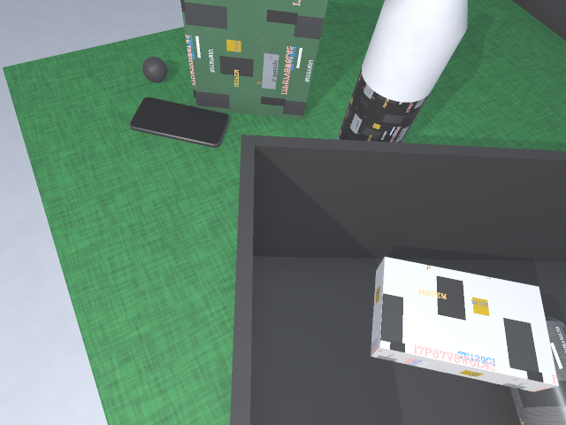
Q1. I'd like the distance from the camera to the box at <462, 325>. Use inches.
A1. 14.0

Q2. For this image, determine the depth of the phone at <180, 122>. Use inches.
A2. 22.1

Q3. how far away is the ball at <155, 69> from the camera in this shot
Use inches.
A3. 22.7

Q4. How far away from the viewer does the spot at pixel <327, 263> sit (inches)?
A4. 18.7

